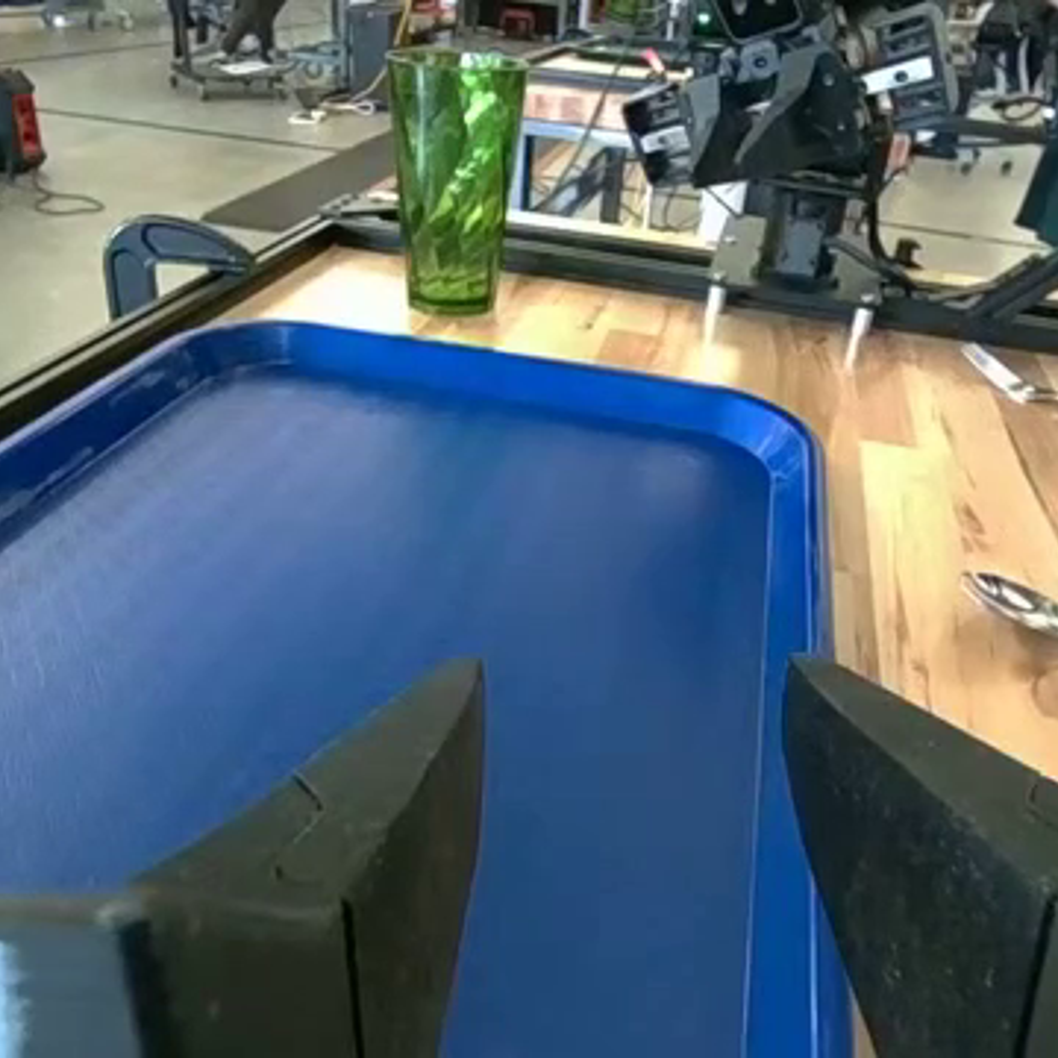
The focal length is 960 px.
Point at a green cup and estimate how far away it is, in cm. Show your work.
Pixel: (456, 89)
Edges: (398, 180), (509, 180)
Span in pixels = 509 - 398 = 111 px
Actual span ~ 7.4 cm
Depth = focal length * actual span / span in pixels = 960 * 7.4 / 111 = 64.0 cm
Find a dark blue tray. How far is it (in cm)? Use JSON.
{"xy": [327, 509], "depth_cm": 43.1}
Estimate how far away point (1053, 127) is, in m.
1.708
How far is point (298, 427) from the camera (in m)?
0.497
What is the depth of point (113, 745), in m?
0.300
